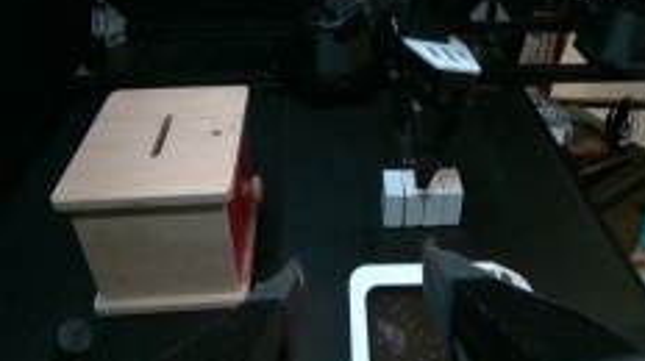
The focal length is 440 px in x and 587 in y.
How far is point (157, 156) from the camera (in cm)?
40.1
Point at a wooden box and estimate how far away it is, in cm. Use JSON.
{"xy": [162, 195], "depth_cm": 36.9}
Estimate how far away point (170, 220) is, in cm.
38.6
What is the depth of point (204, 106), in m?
0.460
